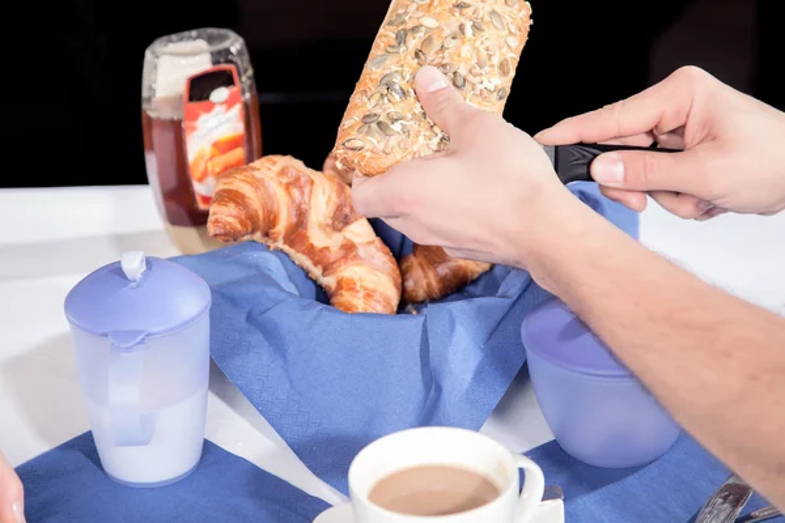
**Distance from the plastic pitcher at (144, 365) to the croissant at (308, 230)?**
About 220 millimeters.

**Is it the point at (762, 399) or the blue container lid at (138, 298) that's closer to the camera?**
The point at (762, 399).

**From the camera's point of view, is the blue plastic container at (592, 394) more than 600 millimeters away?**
Yes.

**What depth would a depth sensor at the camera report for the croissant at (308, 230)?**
About 1084 millimeters.

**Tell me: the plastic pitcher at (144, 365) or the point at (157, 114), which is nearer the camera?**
The plastic pitcher at (144, 365).

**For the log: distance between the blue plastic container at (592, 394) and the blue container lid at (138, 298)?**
About 257 millimeters.

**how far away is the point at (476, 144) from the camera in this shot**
About 891 millimeters.

